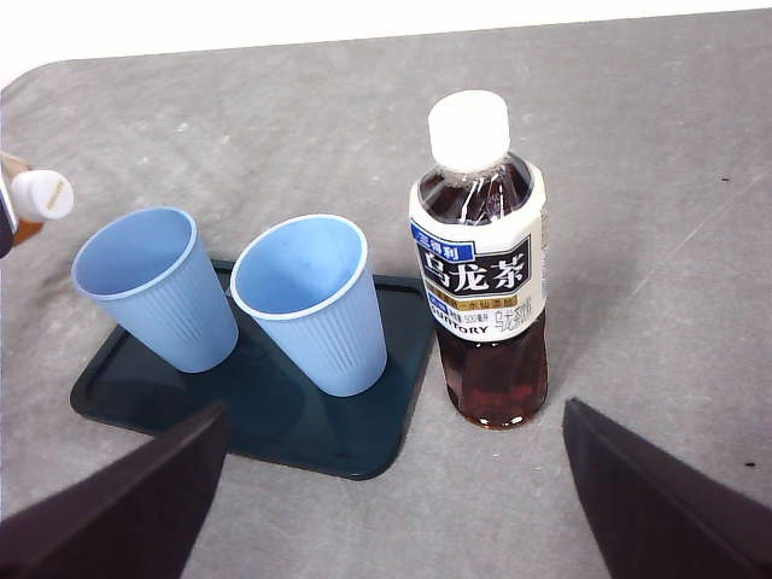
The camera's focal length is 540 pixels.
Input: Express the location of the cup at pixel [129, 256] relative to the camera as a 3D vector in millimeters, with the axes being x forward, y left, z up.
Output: (390, 190, 22)
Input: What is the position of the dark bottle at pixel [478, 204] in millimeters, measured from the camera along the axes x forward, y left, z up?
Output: (219, -33, 34)
